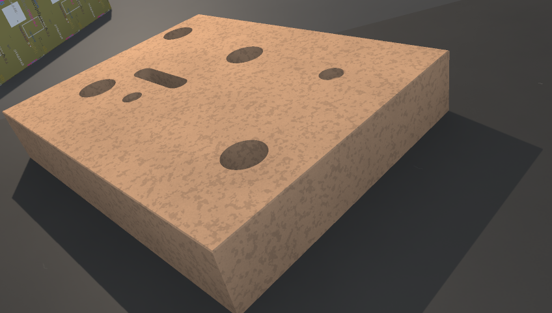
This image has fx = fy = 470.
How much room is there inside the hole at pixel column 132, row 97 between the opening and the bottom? Approx. 0.3 cm
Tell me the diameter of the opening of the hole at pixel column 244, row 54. Approx. 2.3 cm
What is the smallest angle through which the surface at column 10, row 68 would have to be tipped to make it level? Approx. 90 degrees
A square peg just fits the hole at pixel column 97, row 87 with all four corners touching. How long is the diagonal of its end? Approx. 2.3 cm
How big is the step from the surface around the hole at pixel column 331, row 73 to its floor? Approx. 0.4 cm
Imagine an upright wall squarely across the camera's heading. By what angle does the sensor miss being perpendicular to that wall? Approx. 55 degrees
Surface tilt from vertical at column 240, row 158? Approx. 0 degrees
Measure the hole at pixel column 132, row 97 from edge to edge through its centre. Approx. 1.2 cm
